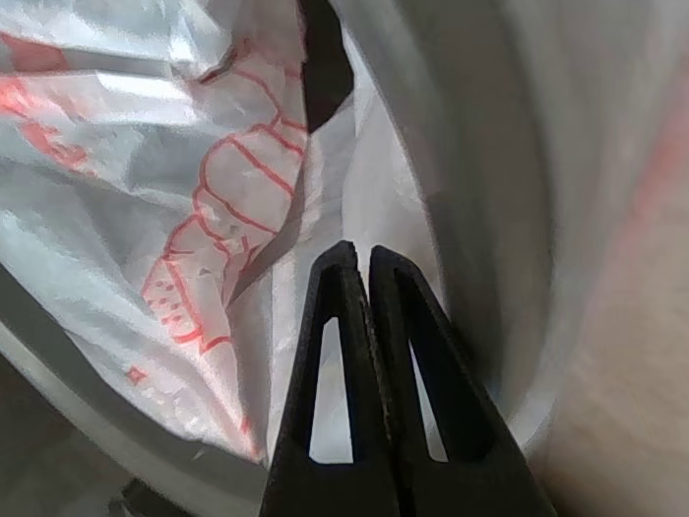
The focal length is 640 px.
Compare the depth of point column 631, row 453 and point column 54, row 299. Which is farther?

point column 631, row 453

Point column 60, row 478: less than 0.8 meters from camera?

nope

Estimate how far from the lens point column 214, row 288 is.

0.221 meters

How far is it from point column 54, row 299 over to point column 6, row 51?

0.089 meters

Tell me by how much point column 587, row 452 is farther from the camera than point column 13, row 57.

0.318 meters

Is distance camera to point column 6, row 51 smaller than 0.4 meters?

yep

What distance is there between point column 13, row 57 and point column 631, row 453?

0.492 meters

